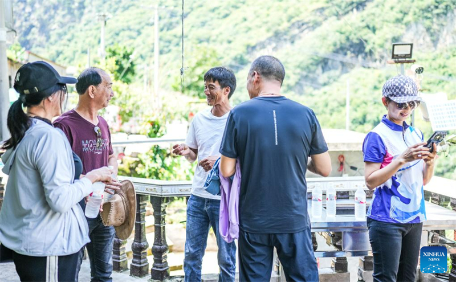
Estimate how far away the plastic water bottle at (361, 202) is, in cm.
296.5
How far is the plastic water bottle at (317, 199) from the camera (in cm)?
300.6
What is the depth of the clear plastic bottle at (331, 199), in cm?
303.5
